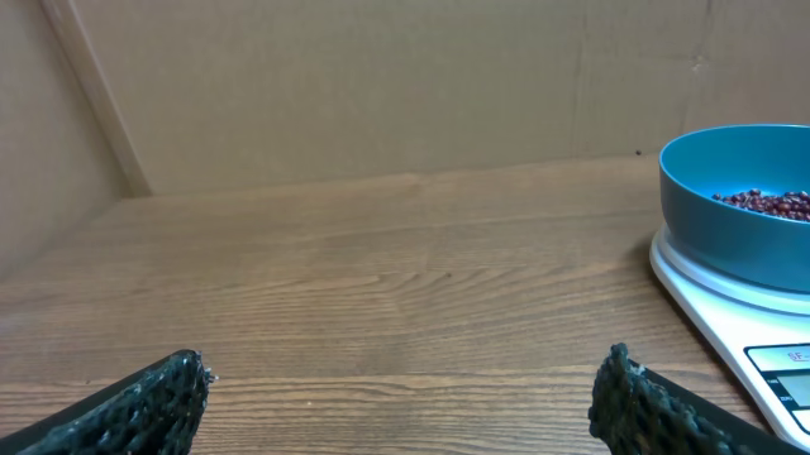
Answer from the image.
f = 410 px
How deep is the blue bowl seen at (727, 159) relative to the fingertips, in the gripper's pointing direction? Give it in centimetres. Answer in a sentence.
The approach-axis offset between the TCP and the blue bowl seen at (727, 159) is 28.0 centimetres.
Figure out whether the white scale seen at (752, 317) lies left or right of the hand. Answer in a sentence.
The white scale seen at (752, 317) lies to the gripper's right.
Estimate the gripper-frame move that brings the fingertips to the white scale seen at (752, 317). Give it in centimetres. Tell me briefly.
Go 23.6 centimetres right, 10.4 centimetres down and 15.1 centimetres forward.
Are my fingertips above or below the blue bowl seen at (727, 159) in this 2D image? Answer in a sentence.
The fingertips appear below the blue bowl seen at (727, 159) in the 2D image.
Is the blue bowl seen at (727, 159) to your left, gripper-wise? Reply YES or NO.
NO.
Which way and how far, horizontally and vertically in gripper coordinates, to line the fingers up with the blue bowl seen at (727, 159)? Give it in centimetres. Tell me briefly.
Shift 28.4 centimetres right and 3.2 centimetres down.
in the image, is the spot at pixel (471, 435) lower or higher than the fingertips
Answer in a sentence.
In the image, the spot at pixel (471, 435) appears lower than the fingertips.
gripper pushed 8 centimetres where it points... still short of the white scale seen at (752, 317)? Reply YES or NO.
YES.
